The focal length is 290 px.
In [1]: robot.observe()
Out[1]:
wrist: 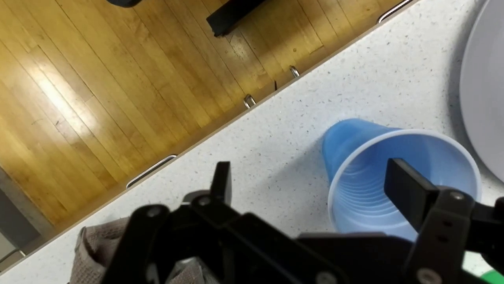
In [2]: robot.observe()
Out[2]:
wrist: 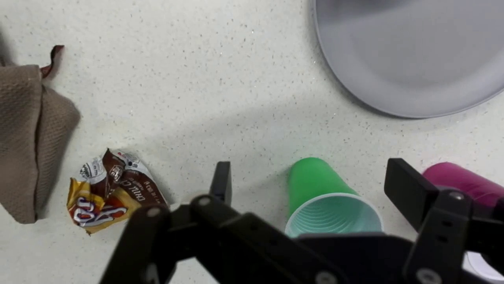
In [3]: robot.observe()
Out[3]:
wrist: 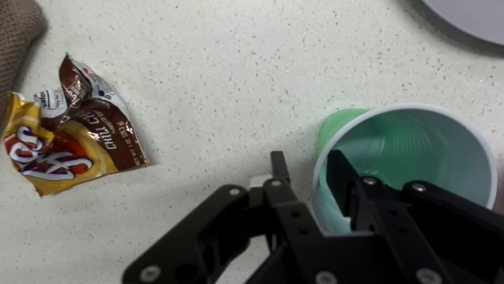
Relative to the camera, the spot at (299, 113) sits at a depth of 263 mm.
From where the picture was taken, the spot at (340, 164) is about 146 mm away.
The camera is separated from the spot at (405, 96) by 252 mm.
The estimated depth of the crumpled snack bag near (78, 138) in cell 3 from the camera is 263 mm.
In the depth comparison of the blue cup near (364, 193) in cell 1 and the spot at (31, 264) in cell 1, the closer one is the blue cup near (364, 193) in cell 1.
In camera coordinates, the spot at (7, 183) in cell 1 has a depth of 1319 mm.
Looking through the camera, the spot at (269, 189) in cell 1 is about 310 mm away.
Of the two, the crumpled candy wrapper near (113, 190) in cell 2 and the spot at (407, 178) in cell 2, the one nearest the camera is the spot at (407, 178) in cell 2.
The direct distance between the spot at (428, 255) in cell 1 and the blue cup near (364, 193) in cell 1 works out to 192 mm.
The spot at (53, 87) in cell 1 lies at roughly 1188 mm from the camera.
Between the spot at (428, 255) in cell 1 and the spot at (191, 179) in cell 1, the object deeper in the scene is the spot at (191, 179) in cell 1.
